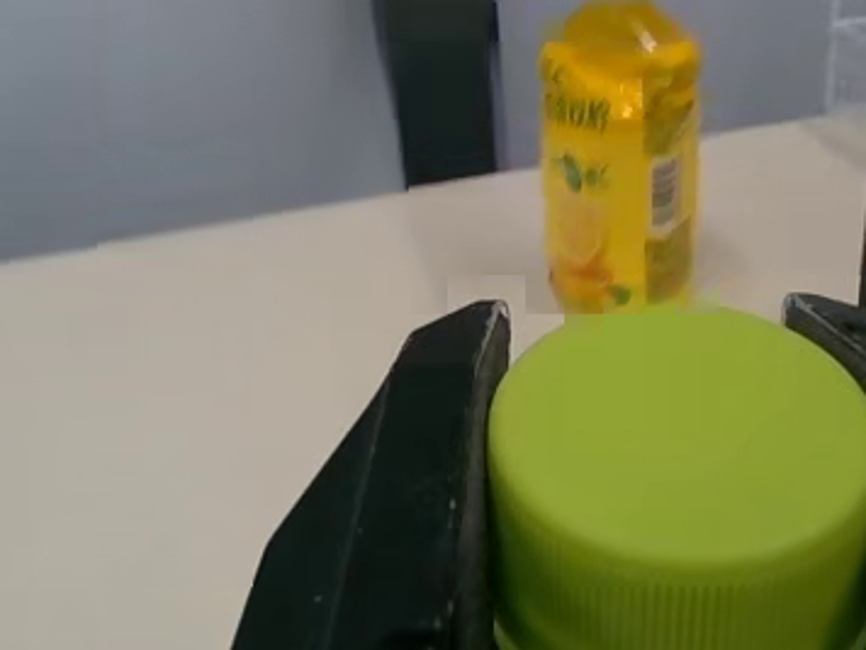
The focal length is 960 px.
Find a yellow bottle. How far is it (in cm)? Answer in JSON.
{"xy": [619, 127], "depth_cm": 36.3}
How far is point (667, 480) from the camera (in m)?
0.069
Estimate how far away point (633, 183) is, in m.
0.374
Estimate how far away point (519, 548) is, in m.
0.070
